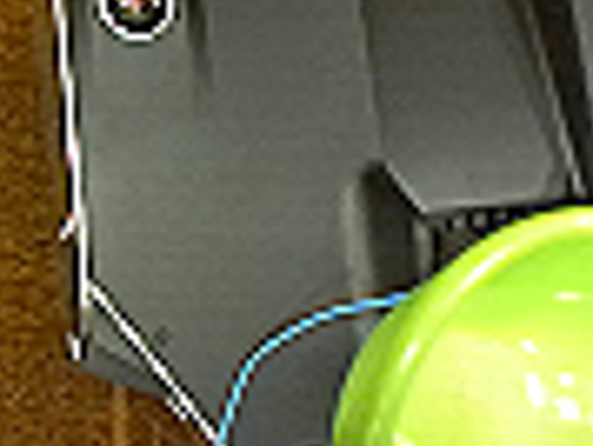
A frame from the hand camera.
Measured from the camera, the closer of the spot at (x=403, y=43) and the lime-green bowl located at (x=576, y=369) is the lime-green bowl located at (x=576, y=369).
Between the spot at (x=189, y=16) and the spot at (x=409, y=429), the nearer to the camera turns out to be the spot at (x=409, y=429).
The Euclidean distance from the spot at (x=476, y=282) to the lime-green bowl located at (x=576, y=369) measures 0.041 meters.
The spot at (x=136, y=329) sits 0.396 meters from the camera.
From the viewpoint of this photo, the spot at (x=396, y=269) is 0.448 meters away.
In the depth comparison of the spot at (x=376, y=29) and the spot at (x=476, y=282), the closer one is the spot at (x=476, y=282).
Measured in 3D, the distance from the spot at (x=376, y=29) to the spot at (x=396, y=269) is 0.199 meters.
